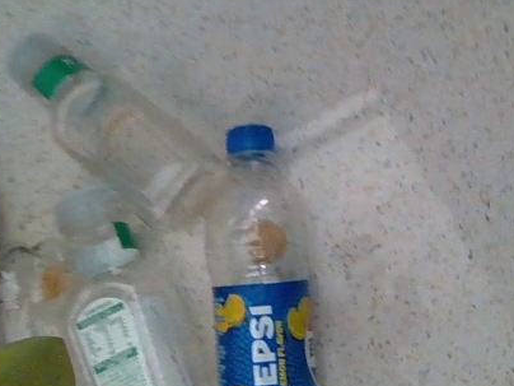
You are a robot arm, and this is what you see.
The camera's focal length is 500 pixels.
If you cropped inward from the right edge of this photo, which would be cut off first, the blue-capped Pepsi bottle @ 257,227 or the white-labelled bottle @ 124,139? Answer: the blue-capped Pepsi bottle
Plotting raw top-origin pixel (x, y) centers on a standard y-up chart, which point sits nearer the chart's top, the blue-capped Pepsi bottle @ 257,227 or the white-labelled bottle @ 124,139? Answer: the blue-capped Pepsi bottle
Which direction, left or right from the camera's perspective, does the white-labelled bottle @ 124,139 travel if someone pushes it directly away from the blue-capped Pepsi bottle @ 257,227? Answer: left
